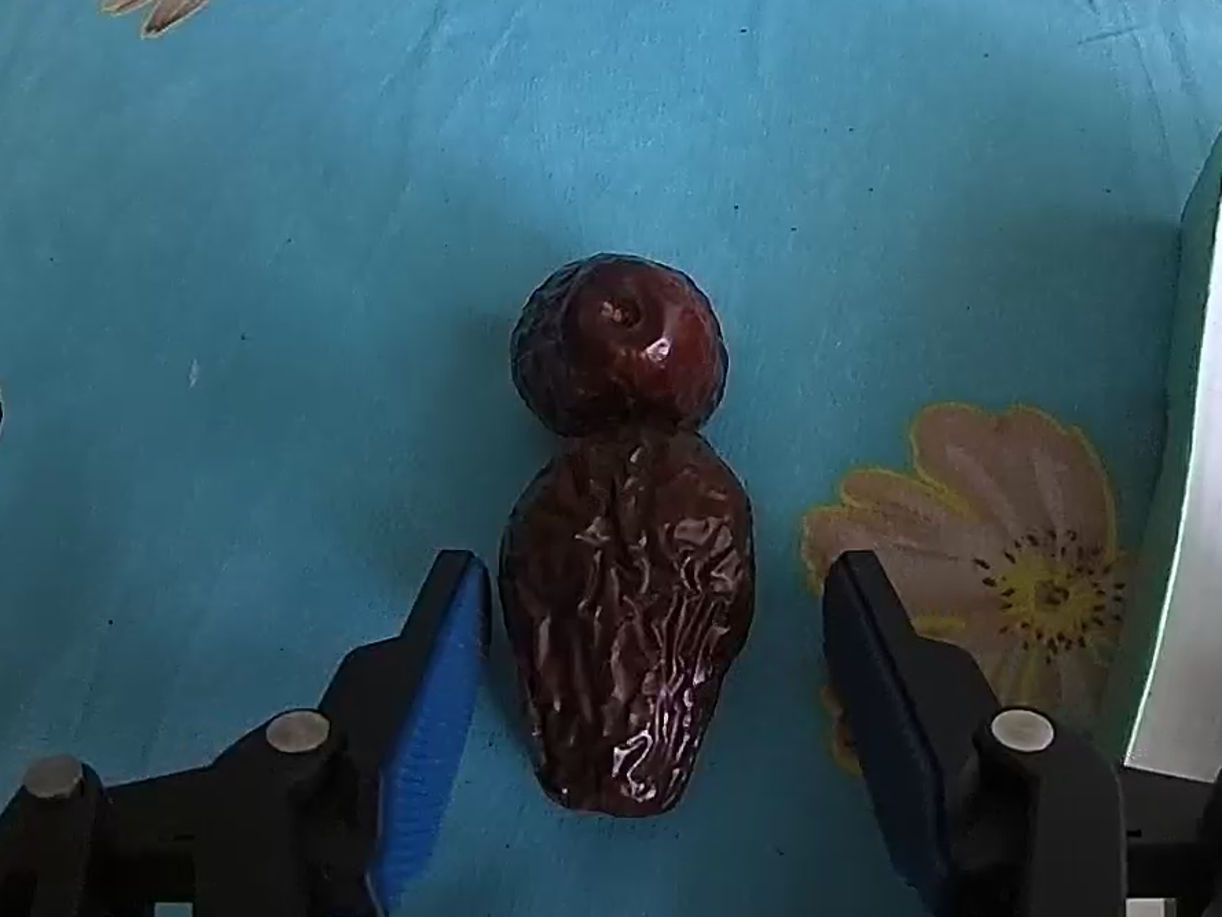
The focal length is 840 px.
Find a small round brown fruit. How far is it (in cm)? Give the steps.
Position in the image: (619, 344)
Opposite edges: (613, 255), (623, 425)
Apparent size = sqrt((623 - 613)^2 + (425 - 255)^2) = 170 px
Real size: about 2.4 cm
Depth = focal length * real size / apparent size = 840 * 2.4 / 170 = 11.9 cm
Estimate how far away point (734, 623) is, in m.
0.110
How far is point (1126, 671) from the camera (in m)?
0.099
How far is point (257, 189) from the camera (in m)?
0.184
